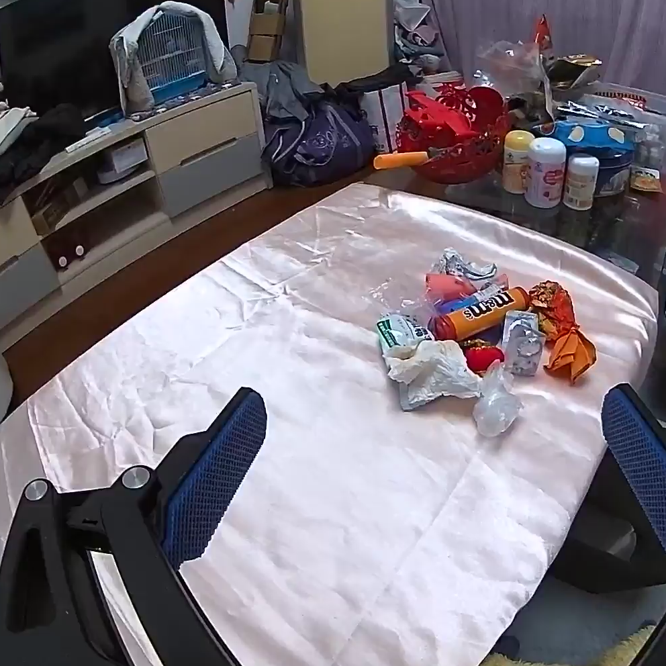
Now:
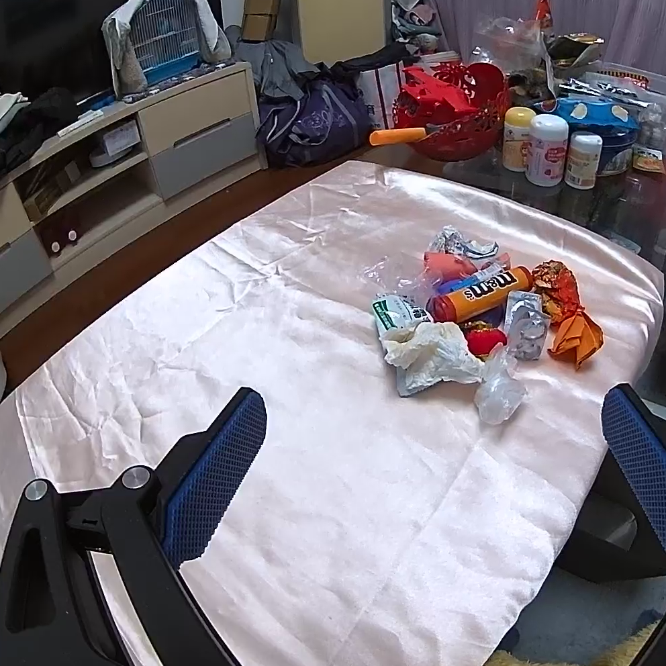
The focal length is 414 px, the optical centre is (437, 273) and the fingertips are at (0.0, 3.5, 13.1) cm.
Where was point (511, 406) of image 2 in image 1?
[508, 419]
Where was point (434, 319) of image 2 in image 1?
[435, 337]
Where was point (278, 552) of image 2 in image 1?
[288, 557]
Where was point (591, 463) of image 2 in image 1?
[585, 473]
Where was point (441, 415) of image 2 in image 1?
[442, 428]
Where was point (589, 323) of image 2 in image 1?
[583, 340]
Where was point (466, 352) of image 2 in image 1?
[465, 369]
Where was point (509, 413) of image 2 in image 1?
[506, 426]
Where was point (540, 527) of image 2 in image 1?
[535, 533]
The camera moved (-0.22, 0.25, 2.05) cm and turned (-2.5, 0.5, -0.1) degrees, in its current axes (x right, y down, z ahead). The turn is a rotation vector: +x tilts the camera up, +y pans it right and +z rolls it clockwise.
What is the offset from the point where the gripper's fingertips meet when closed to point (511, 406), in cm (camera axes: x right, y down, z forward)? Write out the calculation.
Match in image 1: (508, 419)
Lens distortion: small
Without the rotation = (508, 419) rotated by (2.5, -0.5, 0.1) degrees = (503, 399)
Shift in x = 503 - 511 = -8 px, too small to triangulate
Estimated depth: about 29.1 cm
Right of the camera: about 5.5 cm
Down from the camera: about 9.8 cm
Offset = (right, down, depth) - fingertips = (5.5, 9.8, 29.1) - (0.0, 3.5, 13.1) = (5.5, 6.3, 16.0) cm
Is that point where the fingertips would close? no
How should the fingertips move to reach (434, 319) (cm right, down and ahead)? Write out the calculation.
Match in image 1: (435, 337)
Lens distortion: small
Without the rotation = (435, 337) rotated by (2.5, -0.5, 0.1) degrees = (431, 319)
Shift in x = 431 - 434 = -3 px, too small to triangulate
Estimated depth: about 37.4 cm
Right of the camera = (x - centre x) * depth / focal length = (434 - 437) * 37.4 / 414 = -0.3 cm
Down from the camera = (y - centre y) * depth / focal length = (319 - 273) * 37.4 / 414 = 4.2 cm
Offset = (right, down, depth) - fingertips = (-0.3, 4.2, 37.4) - (0.0, 3.5, 13.1) = (-0.3, 0.7, 24.3) cm
Is that point where the fingertips would close? no
